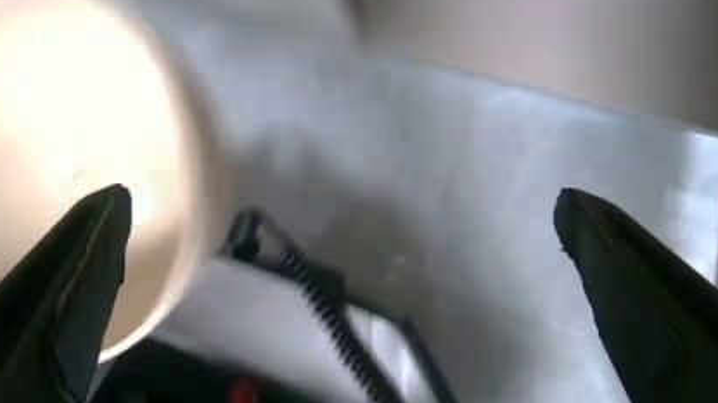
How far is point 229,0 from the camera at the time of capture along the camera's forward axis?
51.1 cm

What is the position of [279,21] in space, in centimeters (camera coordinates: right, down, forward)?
(-7.4, -16.6, 52.2)

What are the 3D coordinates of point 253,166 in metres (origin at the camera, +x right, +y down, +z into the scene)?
(-0.146, -0.047, 0.775)

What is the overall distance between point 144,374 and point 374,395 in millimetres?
243

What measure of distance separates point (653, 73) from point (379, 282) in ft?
1.26

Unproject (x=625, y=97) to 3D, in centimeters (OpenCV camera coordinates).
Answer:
(26.4, -10.3, 59.2)

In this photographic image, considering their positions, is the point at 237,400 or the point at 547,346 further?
the point at 547,346

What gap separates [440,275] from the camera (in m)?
0.73

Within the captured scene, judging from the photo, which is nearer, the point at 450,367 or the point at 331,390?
the point at 331,390

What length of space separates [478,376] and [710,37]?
45.0cm

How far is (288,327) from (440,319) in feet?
0.86

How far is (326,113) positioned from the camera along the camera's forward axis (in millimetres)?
754

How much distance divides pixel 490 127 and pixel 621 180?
0.529ft

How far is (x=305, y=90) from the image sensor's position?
0.76 meters

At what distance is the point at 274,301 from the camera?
0.54 m

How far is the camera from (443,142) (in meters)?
0.73

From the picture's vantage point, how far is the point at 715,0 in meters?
0.57

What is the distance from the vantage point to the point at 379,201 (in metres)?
0.74

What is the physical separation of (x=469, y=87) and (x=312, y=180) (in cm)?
23.2

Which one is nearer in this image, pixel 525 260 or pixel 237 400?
pixel 237 400

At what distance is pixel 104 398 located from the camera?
1.823 ft
